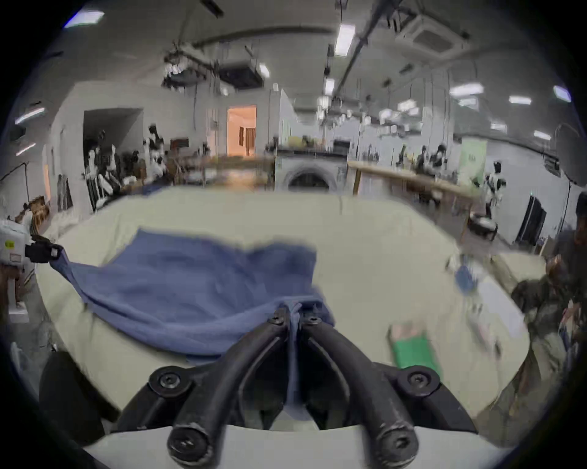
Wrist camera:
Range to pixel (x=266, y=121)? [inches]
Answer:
It's about 203.8 inches away.
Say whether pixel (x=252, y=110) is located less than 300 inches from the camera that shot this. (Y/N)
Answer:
Y
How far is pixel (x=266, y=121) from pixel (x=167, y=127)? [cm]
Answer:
I get 329.6 centimeters.
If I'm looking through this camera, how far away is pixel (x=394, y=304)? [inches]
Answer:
Somewhere near 11.6 inches.
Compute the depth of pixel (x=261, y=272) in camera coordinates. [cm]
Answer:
Pixel (x=261, y=272) sits about 33.1 centimeters away.
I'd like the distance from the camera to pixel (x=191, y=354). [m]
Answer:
0.138 meters or so.
